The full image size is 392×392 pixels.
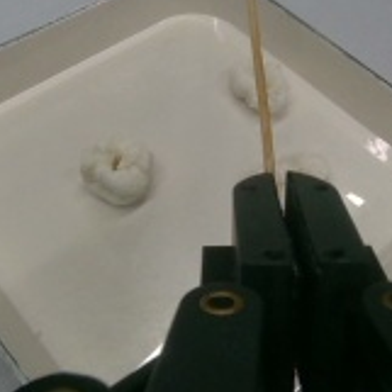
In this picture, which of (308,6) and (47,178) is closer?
(47,178)

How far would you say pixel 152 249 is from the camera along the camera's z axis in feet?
0.543

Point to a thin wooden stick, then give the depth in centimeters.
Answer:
(259, 67), 20.1 centimeters

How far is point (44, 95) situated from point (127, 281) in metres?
0.081

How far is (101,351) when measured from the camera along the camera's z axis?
0.149 meters

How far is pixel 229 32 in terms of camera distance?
0.726 ft

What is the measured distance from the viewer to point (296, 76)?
0.686 feet

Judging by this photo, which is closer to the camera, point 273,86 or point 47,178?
point 47,178

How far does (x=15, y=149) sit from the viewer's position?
0.185 metres

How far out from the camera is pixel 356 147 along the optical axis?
190mm

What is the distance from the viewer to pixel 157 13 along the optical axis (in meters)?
0.220

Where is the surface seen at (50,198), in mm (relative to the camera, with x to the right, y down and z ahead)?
(-47, 1, 175)

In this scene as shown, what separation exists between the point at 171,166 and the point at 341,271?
11.3 centimetres

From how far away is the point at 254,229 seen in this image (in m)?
0.086

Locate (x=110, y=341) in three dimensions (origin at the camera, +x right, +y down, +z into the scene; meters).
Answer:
(-0.024, 0.041, 0.150)

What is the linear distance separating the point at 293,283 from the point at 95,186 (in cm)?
10.4

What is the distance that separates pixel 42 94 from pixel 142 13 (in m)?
0.053

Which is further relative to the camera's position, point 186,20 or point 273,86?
point 186,20
